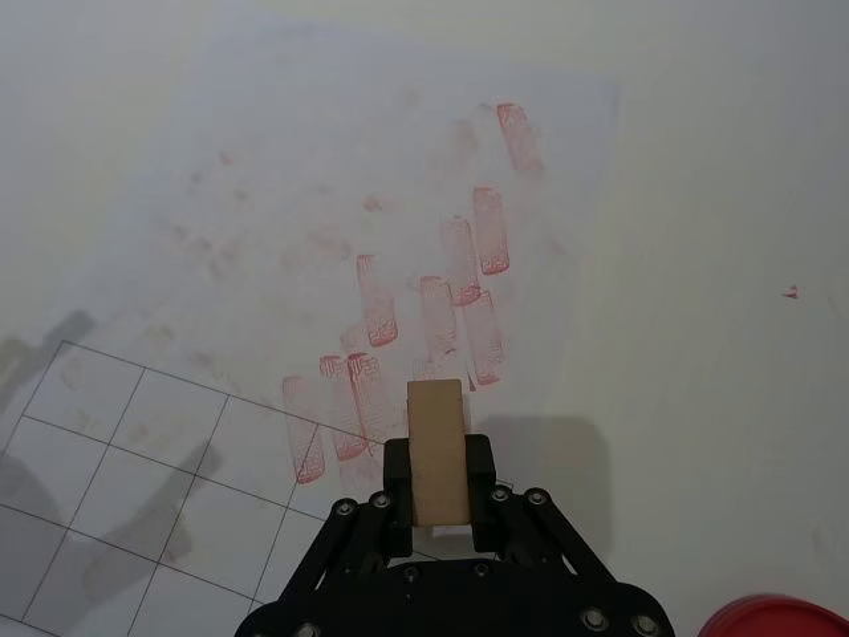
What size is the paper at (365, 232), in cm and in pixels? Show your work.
Real size ~ 20.7 cm
Edges: (138, 182), (574, 278)
Size in the image = sqrt((574 - 138)**2 + (278 - 182)**2) = 446 px
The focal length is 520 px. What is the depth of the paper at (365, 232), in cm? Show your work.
Depth = focal length * real size / size in the image = 520 * 20.7 / 446 = 24.1 cm
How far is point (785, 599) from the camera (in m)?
0.17
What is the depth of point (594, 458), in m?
0.20
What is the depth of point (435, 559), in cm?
18.6
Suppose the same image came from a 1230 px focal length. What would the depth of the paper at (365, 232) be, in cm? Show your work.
Depth = focal length * real size / size in the image = 1230 * 20.7 / 446 = 57.1 cm
